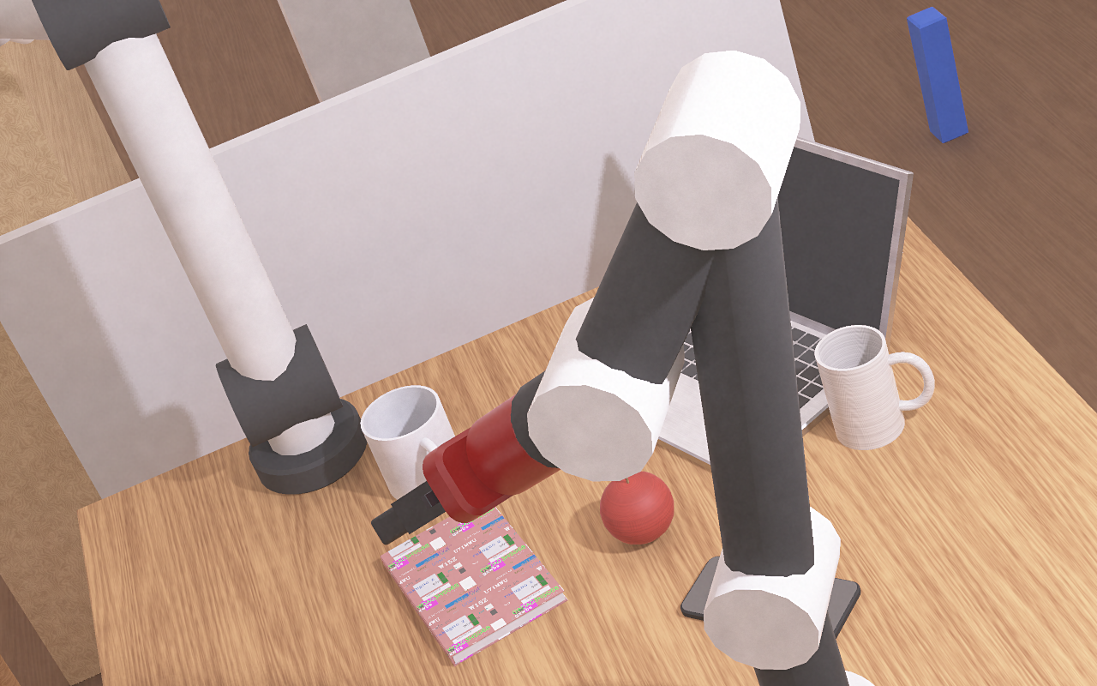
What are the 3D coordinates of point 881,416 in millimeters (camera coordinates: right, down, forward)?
(309, 68, 1820)

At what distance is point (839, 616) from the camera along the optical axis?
1.675 meters

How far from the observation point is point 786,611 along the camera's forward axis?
1415mm

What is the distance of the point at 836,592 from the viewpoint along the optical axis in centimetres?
169.7

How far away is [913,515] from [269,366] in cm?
65.9

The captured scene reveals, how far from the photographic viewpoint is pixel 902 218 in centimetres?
187.6

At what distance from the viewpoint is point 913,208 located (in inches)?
134.95

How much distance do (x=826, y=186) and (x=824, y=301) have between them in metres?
0.116

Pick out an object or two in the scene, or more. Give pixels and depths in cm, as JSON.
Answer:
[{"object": "book", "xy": [472, 582], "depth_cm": 183.6}]

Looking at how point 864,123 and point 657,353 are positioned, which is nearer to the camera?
point 657,353

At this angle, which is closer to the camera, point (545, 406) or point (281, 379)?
point (545, 406)

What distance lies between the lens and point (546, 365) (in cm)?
209.4

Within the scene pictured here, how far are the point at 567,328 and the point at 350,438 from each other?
0.743 m

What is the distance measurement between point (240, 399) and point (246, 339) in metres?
0.065

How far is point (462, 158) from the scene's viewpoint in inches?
89.98

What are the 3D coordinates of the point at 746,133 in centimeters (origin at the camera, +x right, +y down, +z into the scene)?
(11.9, -12.6, 117.6)

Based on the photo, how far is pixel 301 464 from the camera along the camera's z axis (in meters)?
2.023
